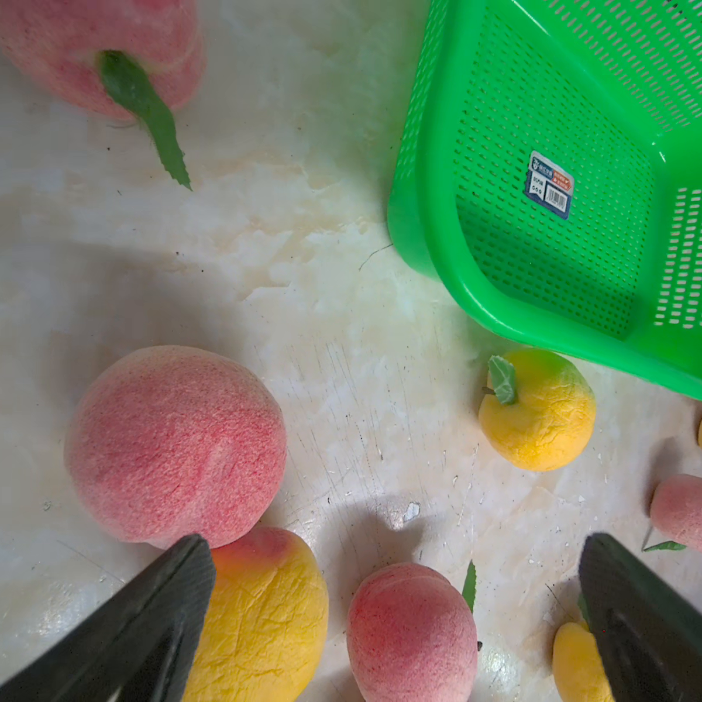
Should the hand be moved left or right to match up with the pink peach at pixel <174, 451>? left
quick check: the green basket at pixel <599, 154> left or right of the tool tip right
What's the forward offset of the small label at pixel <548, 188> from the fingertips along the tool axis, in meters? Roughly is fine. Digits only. 0.26
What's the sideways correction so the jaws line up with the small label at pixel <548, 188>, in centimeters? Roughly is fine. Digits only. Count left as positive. -12
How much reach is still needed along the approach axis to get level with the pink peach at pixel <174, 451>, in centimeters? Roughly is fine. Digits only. 4
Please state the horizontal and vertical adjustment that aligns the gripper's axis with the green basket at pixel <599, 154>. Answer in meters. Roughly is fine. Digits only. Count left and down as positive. [-0.18, -0.07]
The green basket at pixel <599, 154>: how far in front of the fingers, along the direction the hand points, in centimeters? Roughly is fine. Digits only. 30
